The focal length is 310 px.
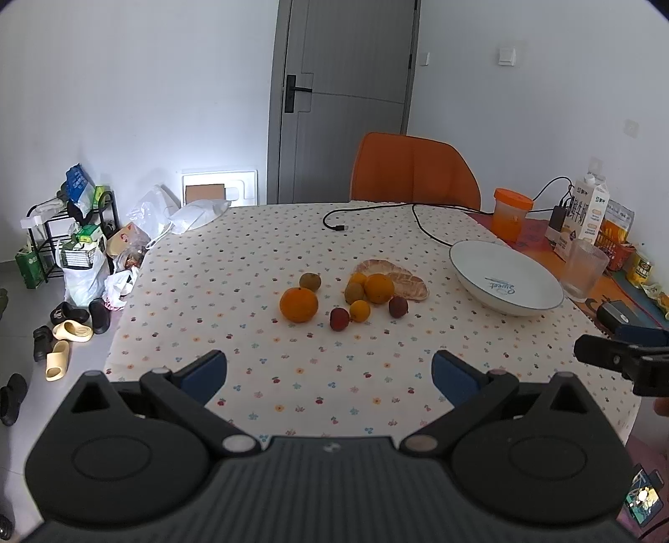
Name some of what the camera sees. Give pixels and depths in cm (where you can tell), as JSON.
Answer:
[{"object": "empty white plate", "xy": [506, 278], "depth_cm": 47.4}, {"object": "black cable", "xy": [339, 227]}, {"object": "small orange fruit", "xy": [360, 310], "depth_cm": 35.5}, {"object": "orange chair", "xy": [414, 171], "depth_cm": 96.9}]

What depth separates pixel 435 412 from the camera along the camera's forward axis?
0.258 metres

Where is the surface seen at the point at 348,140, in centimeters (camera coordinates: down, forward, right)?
(-85.4, 179.2, 11.0)

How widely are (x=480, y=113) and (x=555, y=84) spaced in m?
0.462

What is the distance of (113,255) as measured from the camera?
57.90 inches

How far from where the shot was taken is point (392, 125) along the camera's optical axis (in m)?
1.808

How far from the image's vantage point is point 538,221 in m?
0.847

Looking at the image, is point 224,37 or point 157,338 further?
point 224,37

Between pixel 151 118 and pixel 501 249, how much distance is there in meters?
1.826

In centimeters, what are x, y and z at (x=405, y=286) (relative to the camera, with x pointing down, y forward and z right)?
(1.0, 41.2, 10.0)

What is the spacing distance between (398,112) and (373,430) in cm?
198.3

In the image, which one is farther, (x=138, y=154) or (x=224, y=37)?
(x=138, y=154)

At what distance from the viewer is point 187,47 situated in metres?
1.230

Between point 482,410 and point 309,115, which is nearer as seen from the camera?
point 482,410

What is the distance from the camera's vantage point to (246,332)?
329 mm

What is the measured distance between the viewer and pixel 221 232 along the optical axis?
541 millimetres

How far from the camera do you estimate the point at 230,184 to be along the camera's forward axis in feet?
5.691

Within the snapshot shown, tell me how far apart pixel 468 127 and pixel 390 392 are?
1.457m
